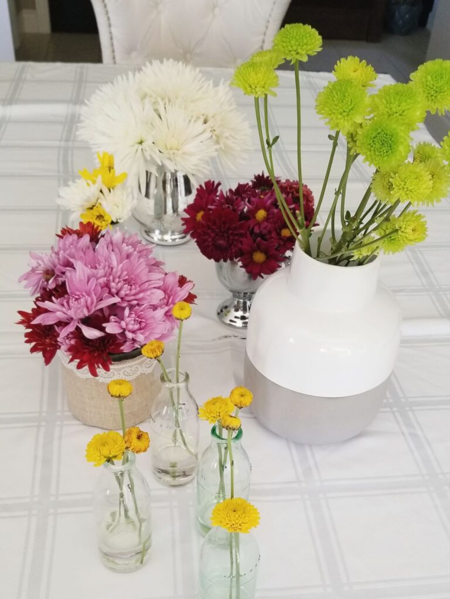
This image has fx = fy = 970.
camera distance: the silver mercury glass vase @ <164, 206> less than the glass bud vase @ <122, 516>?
Nope.

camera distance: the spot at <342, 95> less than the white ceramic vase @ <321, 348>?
Yep.

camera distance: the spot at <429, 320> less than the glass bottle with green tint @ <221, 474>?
Nope.

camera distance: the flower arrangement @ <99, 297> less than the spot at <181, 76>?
Yep.

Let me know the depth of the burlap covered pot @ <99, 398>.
47.7 inches.

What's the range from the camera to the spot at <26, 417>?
50.2 inches.

